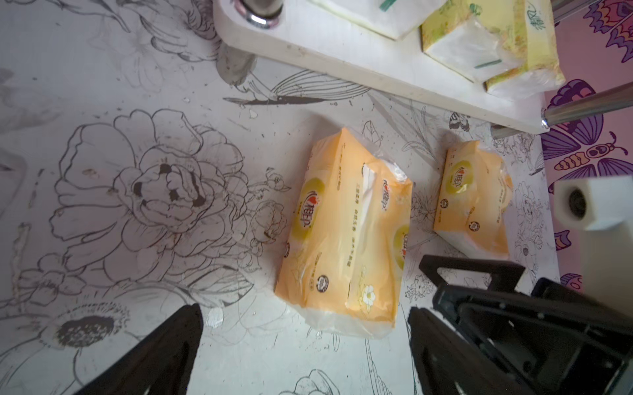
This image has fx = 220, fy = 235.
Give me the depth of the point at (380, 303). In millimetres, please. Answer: 176 millimeters
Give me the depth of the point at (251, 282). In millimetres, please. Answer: 165 millimeters
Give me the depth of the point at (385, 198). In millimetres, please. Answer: 190 millimeters
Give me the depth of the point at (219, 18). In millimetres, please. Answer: 115 millimeters
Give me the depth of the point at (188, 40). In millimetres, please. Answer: 163 millimeters
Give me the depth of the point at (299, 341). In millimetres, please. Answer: 178 millimeters
